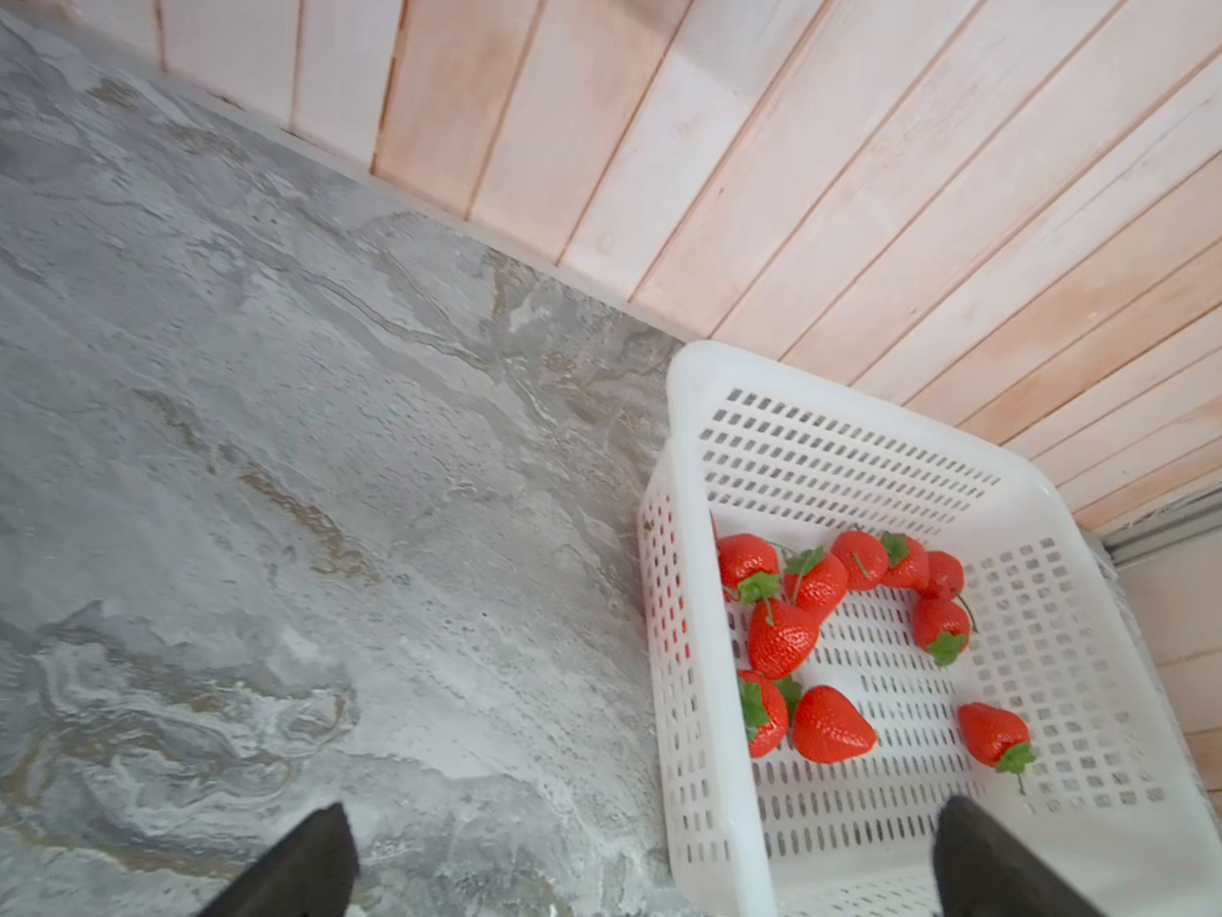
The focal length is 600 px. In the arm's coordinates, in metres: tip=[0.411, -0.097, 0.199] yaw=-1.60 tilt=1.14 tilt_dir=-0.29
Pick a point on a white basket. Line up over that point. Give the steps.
White basket: pixel (796, 844)
Spot straight below the gripper: (399, 886)
Gap right in the image ≈ 0.200 m
Gap up in the image ≈ 0.023 m
Image right, in the arm's axes = (cos(yaw), sin(yaw)) = (cos(-1.60), sin(-1.60)) = (-0.029, -1.000)
Image up, in the arm's axes = (-sin(yaw), cos(yaw)) = (1.000, -0.029)
Move = gap right × image right + gap up × image up = 0.200 × (-0.029, -1.000) + 0.023 × (1.000, -0.029) = (0.017, -0.201) m
Goal = tip + move = (0.411, -0.097) + (0.017, -0.201) = (0.428, -0.298) m
Distance to move = √(0.017² + (-0.201)²) = 0.202 m
Lined up before moving (within 0.02 m)? 0.202 ≥ 0.02, so no
